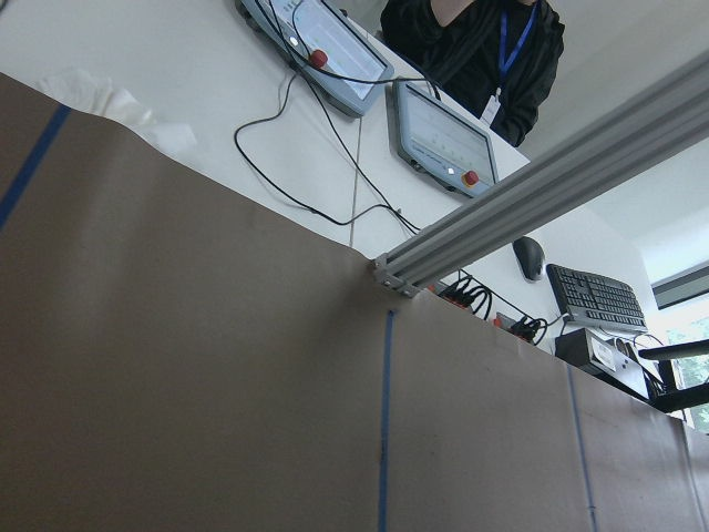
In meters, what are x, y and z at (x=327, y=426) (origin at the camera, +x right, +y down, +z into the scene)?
(-0.027, 0.151, 0.496)

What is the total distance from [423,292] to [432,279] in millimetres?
65

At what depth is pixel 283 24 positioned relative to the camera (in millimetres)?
866

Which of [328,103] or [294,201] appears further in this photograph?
[328,103]

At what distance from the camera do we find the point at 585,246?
56.61 inches

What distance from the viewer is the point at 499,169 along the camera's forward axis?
1.255 m

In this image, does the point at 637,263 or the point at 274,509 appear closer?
the point at 274,509

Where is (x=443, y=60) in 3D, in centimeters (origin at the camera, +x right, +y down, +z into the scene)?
(24.3, -57.3, 141.6)

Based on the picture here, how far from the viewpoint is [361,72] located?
968 millimetres

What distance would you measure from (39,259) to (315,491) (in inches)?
11.69

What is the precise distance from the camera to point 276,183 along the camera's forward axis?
2.434 ft

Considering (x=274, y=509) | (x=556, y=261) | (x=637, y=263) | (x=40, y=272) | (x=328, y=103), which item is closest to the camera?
(x=40, y=272)

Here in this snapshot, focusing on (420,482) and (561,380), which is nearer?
(420,482)

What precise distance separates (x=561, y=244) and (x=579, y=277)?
4.14 inches

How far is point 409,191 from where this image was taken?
0.959 m

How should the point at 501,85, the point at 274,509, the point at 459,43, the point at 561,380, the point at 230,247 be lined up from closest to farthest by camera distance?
the point at 274,509 → the point at 230,247 → the point at 561,380 → the point at 459,43 → the point at 501,85

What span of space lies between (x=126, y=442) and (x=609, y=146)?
458 mm

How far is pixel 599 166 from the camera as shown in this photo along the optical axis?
0.461 metres

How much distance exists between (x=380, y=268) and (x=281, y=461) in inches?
9.96

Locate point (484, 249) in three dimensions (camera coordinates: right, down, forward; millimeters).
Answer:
(142, -21, 566)

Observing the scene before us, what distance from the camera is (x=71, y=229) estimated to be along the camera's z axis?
0.416 m

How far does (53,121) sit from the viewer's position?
0.444 m

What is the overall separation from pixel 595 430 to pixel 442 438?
37.5 centimetres
